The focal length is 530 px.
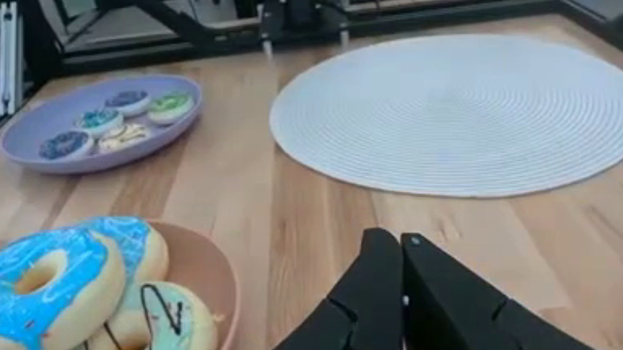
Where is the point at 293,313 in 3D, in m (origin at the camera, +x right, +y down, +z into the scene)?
(-0.010, 0.081, 0.314)

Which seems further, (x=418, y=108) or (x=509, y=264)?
(x=418, y=108)

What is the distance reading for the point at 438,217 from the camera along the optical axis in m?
0.37

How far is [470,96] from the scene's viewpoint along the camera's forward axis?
1.714 feet

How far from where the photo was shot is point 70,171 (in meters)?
0.48

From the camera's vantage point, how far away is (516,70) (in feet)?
1.84

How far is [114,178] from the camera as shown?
48.5cm

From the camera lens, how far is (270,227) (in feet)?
1.28

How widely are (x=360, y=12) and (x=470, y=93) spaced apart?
304 mm

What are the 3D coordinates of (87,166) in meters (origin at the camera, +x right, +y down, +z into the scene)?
(-0.197, -0.008, 0.478)

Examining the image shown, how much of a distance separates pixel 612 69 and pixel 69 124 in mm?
579

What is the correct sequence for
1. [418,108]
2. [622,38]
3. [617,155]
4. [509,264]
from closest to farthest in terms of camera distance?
[509,264], [617,155], [418,108], [622,38]

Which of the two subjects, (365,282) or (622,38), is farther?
(622,38)

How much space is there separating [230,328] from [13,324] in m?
0.10

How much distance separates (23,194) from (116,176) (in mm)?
80

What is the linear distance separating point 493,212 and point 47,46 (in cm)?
64.0

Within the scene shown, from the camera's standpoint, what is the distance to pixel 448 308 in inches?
2.80

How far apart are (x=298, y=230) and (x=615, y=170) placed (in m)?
0.25

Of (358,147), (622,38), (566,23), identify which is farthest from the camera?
(566,23)

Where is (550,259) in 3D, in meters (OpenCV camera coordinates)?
(0.149, 0.053, 0.319)

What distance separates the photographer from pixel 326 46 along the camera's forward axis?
0.72 m

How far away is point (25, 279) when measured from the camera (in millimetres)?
279

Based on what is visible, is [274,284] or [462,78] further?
[462,78]
